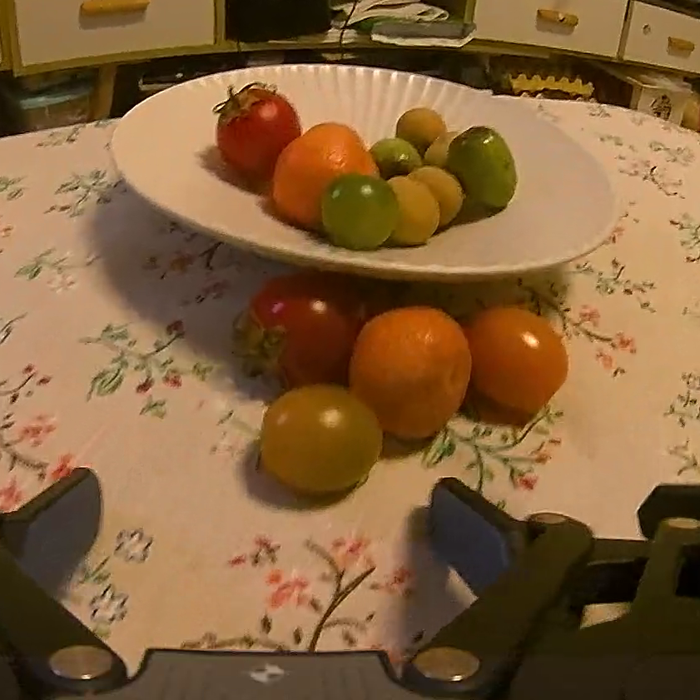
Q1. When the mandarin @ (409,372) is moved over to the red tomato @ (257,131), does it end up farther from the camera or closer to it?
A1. Farther

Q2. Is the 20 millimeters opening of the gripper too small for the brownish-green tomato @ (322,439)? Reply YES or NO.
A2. YES

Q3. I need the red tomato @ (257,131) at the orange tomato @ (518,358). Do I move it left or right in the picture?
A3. Right

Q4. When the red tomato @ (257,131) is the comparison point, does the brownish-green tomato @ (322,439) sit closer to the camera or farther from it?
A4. Closer

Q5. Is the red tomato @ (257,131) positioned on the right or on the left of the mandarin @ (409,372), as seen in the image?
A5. Left

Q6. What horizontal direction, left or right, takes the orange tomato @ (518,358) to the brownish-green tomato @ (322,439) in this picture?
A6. Left

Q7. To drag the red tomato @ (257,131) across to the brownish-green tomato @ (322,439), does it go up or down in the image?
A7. Down

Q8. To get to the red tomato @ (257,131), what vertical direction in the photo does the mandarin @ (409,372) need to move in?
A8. Up

